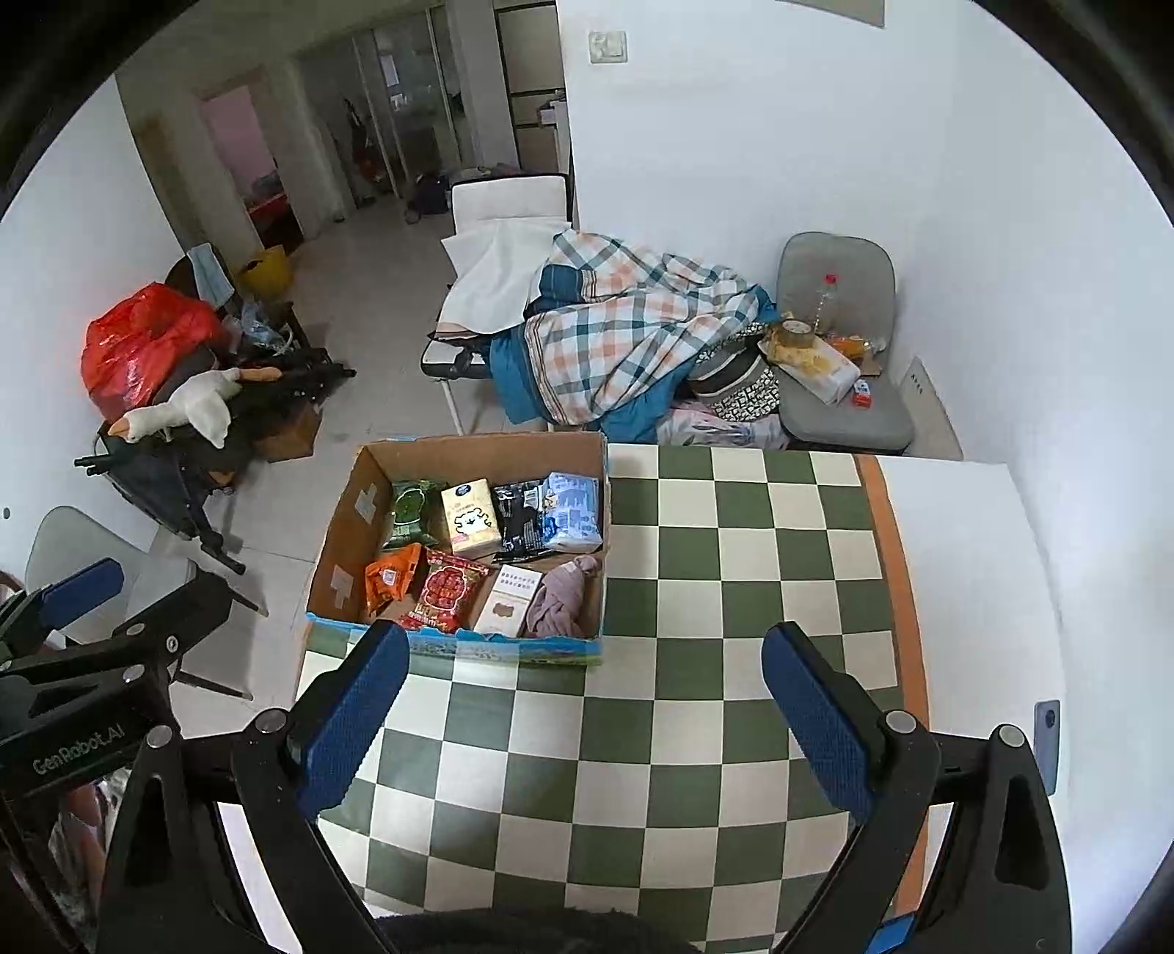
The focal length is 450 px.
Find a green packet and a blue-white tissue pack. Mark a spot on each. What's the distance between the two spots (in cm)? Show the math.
Green packet: at (413, 498), depth ≈ 57.8 cm
Blue-white tissue pack: at (569, 494), depth ≈ 55.7 cm
Difference across the image ≈ 21.0 cm
Depth difference = 57.8 − 55.7 = 2.1 cm
Straight-line distance = √(difference across the image² + depth difference²) = √(21.0² + 2.1²) = 21.1 cm
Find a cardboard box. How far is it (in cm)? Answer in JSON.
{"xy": [291, 442], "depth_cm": 165.6}
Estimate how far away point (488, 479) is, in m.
0.616
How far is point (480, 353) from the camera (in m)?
1.248
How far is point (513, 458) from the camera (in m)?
0.581
